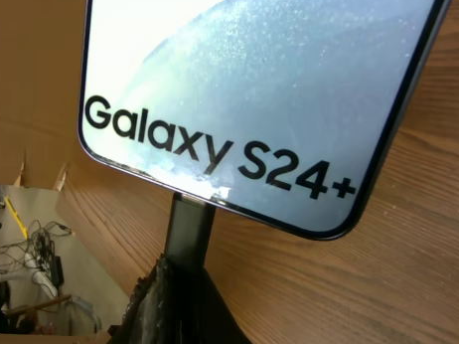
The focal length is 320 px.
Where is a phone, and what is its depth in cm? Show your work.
Location: (247, 81)
Endpoints: (79, 112), (402, 112)
Size in pixels = 402 - 79 = 323 px
Actual size ~ 7.2 cm
Distance from the camera = focal length * actual size / size in pixels = 320 * 7.2 / 323 = 7.1 cm
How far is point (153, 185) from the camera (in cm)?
61.2
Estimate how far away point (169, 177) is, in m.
0.077
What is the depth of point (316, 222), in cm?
7.0
